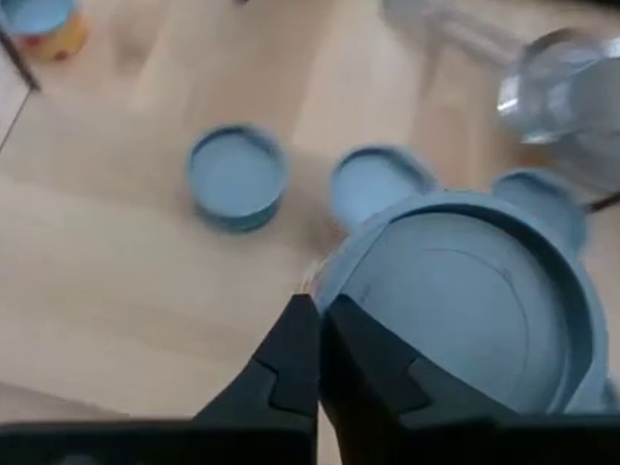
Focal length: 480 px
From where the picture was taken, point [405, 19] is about 0.476 meters away.
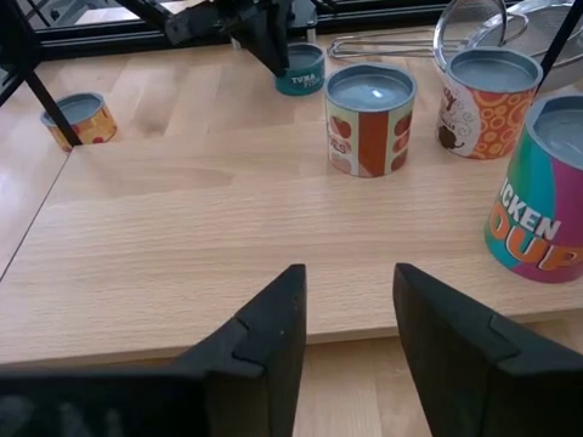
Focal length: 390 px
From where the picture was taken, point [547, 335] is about 0.241 meters away.
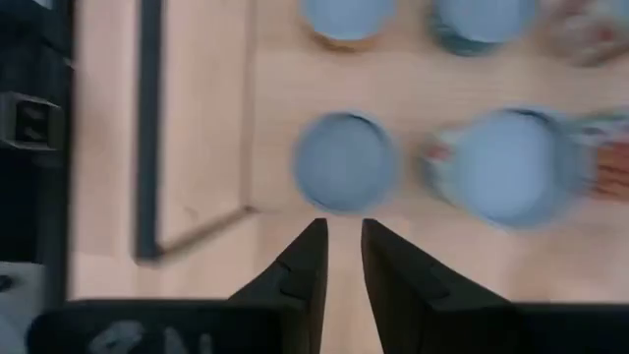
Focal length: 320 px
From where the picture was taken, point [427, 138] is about 0.243 meters away.
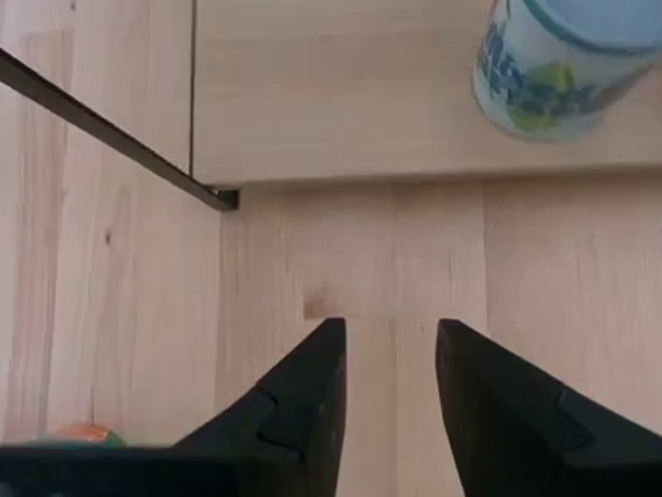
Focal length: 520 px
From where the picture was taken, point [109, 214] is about 0.296 meters away.
